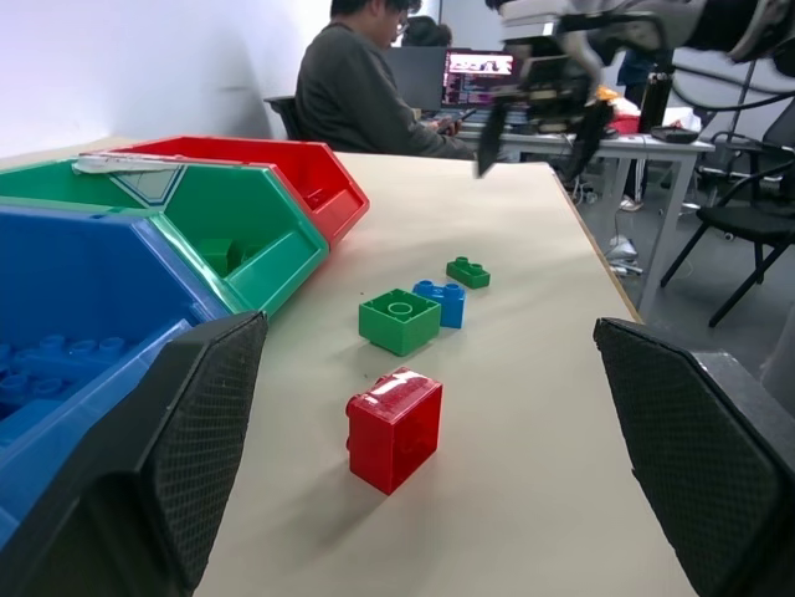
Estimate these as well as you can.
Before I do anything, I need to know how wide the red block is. The breadth of the red block is about 46 millimetres.
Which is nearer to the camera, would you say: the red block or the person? Of the red block and the person, the shallower in depth is the red block.
